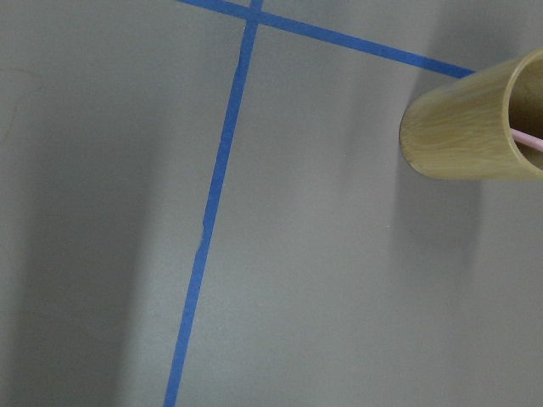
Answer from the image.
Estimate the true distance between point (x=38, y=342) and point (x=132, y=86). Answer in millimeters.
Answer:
228
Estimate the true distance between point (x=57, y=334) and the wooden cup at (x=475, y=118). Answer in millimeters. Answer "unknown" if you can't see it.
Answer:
361
